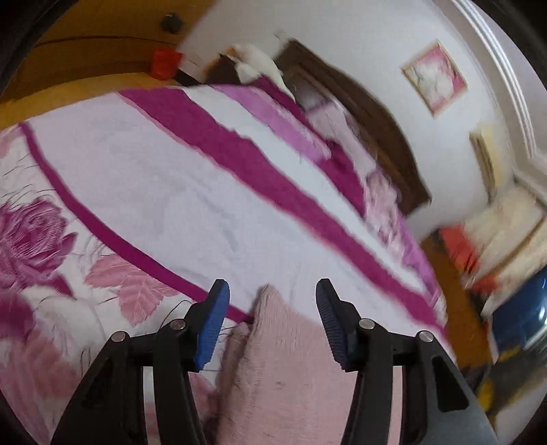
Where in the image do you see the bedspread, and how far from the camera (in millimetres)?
(153,188), 201 millimeters
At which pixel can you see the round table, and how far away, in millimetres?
I don't see any round table in this image.
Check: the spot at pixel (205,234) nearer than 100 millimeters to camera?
No
